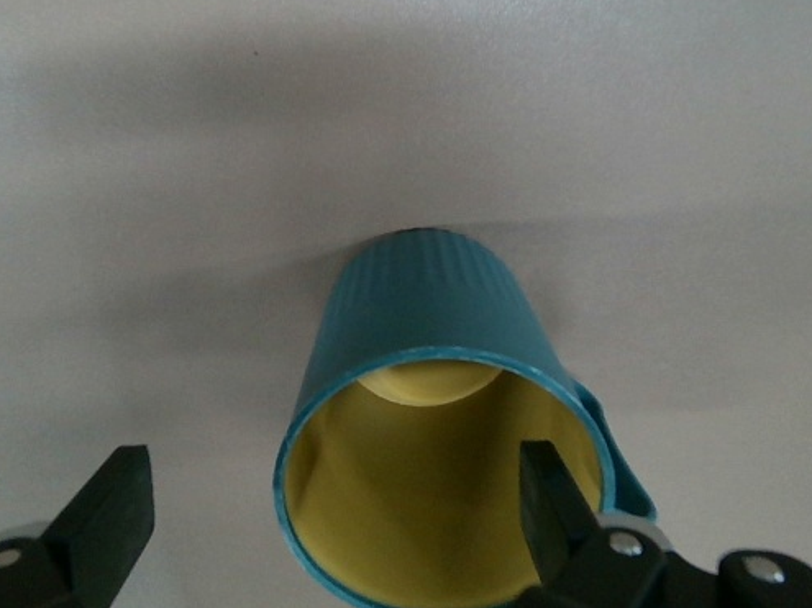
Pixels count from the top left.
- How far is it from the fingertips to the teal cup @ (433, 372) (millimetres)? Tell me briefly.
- The gap from the gripper tips to the teal cup @ (433, 372) is around 89 mm.
